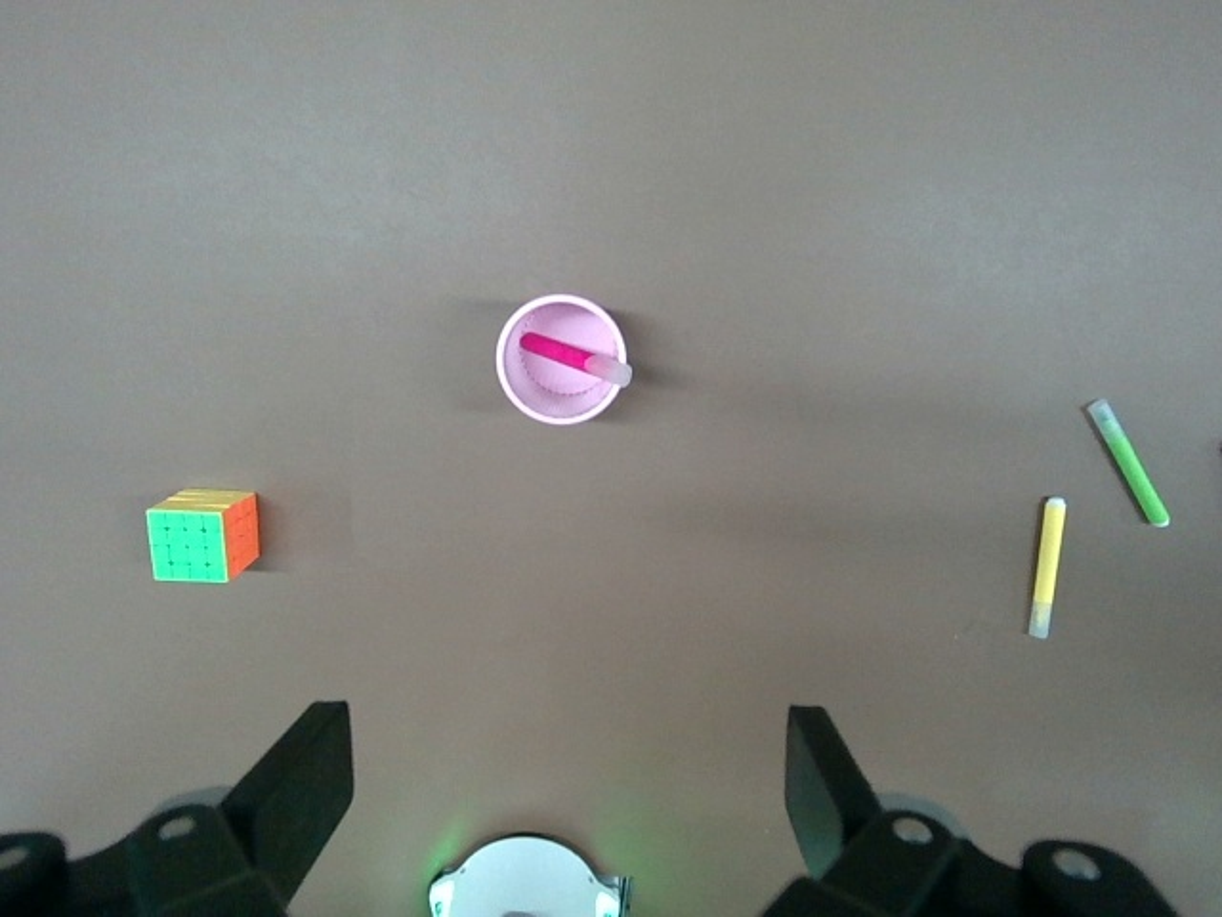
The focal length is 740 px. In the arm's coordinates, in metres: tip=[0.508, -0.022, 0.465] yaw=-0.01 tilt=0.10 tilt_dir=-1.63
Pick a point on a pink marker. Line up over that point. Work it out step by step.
Pink marker: at (541, 344)
Where the gripper would land: (606, 436)
Gap right in the picture ≈ -0.049 m
Gap up in the picture ≈ 0.079 m
Picture right, in the arm's axes = (cos(yaw), sin(yaw)) = (cos(-0.01), sin(-0.01)) = (1.000, -0.010)
Picture up, in the arm's axes = (-sin(yaw), cos(yaw)) = (0.010, 1.000)
Move = gap right × picture right + gap up × picture up = -0.049 × (1.000, -0.010) + 0.079 × (0.010, 1.000) = (-0.048, 0.079) m
Target = tip + move = (0.508, -0.022) + (-0.048, 0.079) = (0.460, 0.057) m
Length of the move = √((-0.048)² + 0.079²) = 0.092 m
Already lined up (within 0.02 m)? 0.092 ≥ 0.02, so no
